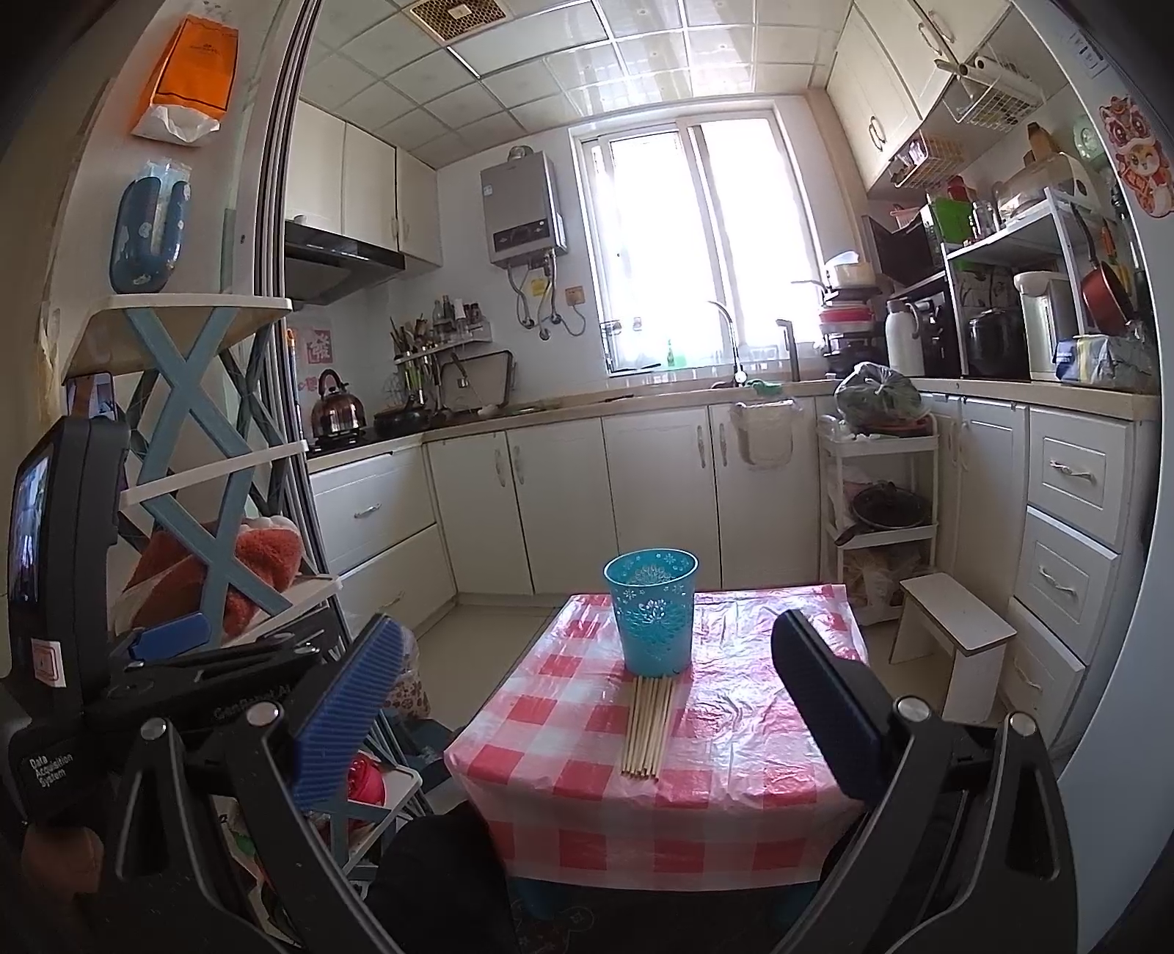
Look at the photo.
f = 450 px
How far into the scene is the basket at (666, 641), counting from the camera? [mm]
around 593 millimeters

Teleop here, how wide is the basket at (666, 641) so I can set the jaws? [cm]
around 11.0 centimeters

